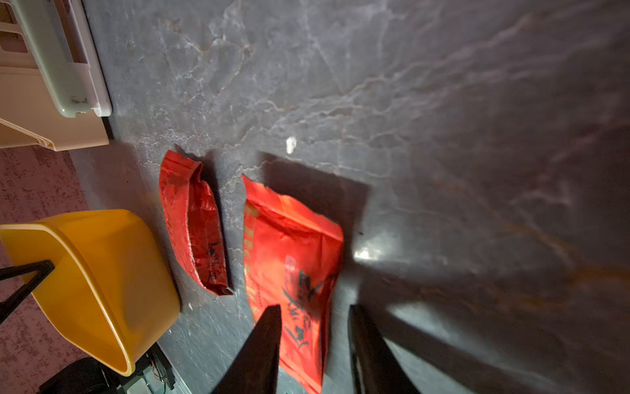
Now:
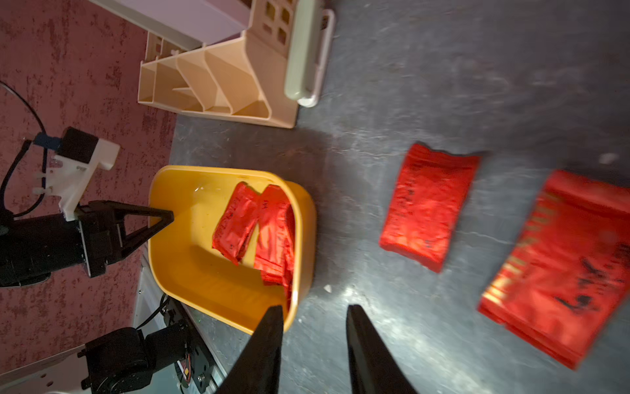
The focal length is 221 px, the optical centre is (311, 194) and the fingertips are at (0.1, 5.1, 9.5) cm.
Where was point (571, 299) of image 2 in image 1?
[292, 331]
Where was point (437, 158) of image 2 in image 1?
[181, 168]
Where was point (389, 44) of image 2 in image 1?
[117, 16]
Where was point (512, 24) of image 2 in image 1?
out of view
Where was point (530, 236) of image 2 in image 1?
[246, 262]
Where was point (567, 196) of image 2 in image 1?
[260, 208]
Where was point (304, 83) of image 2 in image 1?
[66, 96]
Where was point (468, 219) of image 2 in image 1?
[230, 234]
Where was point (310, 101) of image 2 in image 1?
[100, 110]
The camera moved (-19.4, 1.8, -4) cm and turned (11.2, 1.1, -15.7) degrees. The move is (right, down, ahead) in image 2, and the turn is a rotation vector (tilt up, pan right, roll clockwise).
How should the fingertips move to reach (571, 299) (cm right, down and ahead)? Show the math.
Match in image 1: (292, 331)
Lens distortion: small
With the camera's turn undone = (292, 331) rotated by (-11.2, -1.1, 15.7) degrees = (236, 387)
Parallax in x = 236 - 571 = -335 px
Pixels from centre = 236 - 311 = -75 px
Depth = (focal length * move right - pixels from centre * move ahead) / parallax = (221 * (-19.4) - (-75) * (-4)) / (-335) = (-4287.4 - 300) / (-335) = -4587.4 / (-335) = 13.7 cm
Right of the camera ~ 16.2 cm
Down from the camera ~ 6.1 cm
From the fingertips = (right, down, depth) - fingertips = (16.2, 6.1, 13.7) - (0.1, 5.1, 9.5) = (16.1, 1.0, 4.2) cm
Between the fingers? no
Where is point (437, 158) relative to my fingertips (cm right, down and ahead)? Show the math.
Match in image 1: (181, 168)
Lens distortion: small
With the camera's turn undone = (181, 168) rotated by (-11.2, -1.1, 15.7) degrees = (184, 176)
Parallax in x = 184 - 437 = -253 px
Pixels from centre = 184 - 311 = -127 px
Depth = (focal length * move right - pixels from centre * move ahead) / parallax = (221 * (-19.4) - (-127) * (-4)) / (-253) = (-4287.4 - 508) / (-253) = -4795.4 / (-253) = 19.0 cm
Right of the camera ~ 10.9 cm
Down from the camera ~ -2.9 cm
From the fingertips = (right, down, depth) - fingertips = (10.9, -2.9, 19.0) - (0.1, 5.1, 9.5) = (10.8, -8.0, 9.5) cm
Between the fingers? no
